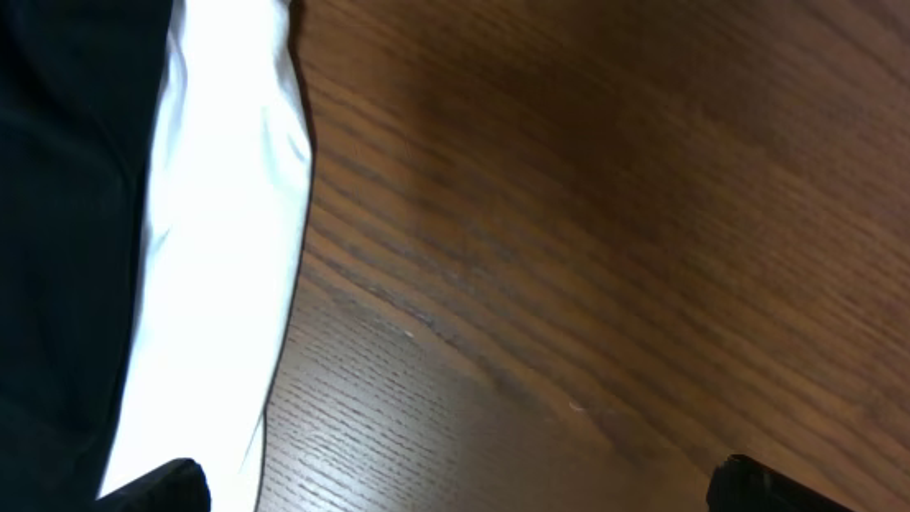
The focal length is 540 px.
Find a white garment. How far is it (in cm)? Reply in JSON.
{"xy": [229, 186], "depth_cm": 21.1}
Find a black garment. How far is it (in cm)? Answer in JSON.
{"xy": [46, 65], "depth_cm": 19.2}
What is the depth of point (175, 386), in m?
0.220
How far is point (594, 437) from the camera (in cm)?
23.6
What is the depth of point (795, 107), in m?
0.222
